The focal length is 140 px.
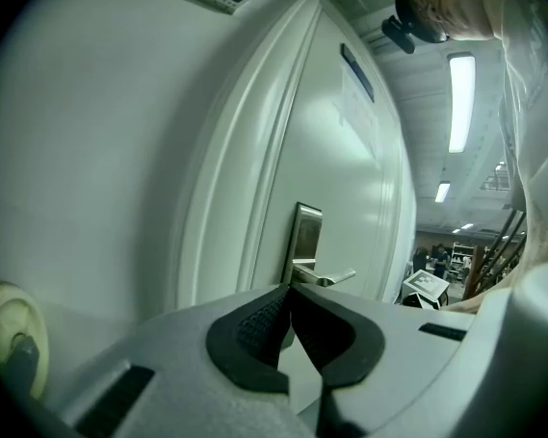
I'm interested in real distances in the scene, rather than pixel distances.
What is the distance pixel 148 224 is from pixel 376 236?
71.6 centimetres

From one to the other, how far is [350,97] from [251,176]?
45.0 centimetres

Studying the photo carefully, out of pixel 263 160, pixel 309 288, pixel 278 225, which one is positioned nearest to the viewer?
pixel 309 288

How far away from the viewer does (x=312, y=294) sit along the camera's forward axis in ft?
0.291

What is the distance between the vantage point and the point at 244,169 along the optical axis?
17.0 centimetres

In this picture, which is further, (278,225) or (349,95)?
(349,95)

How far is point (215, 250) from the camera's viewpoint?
0.158 meters

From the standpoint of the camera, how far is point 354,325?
4.8 cm

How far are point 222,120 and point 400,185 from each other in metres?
1.095

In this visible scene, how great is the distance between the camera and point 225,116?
0.135 metres

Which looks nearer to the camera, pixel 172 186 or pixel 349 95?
pixel 172 186

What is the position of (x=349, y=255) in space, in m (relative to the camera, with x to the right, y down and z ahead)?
(0.227, 0.114, 0.406)

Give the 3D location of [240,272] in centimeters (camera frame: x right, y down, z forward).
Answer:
(-4.7, 7.5, 19.6)

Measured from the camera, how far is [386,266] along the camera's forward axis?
761 mm

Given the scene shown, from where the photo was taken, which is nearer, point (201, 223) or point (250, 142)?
point (201, 223)

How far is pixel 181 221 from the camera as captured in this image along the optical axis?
0.484 ft

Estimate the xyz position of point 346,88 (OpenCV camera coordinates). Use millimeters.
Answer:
(221, -410, 323)

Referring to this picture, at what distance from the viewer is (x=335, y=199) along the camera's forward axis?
1.068ft

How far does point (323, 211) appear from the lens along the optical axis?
0.300 metres

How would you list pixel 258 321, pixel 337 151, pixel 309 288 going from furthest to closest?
pixel 337 151, pixel 309 288, pixel 258 321

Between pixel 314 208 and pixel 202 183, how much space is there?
207mm

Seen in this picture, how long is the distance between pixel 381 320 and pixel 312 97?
36.6cm

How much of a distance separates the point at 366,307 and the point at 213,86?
10.37 inches
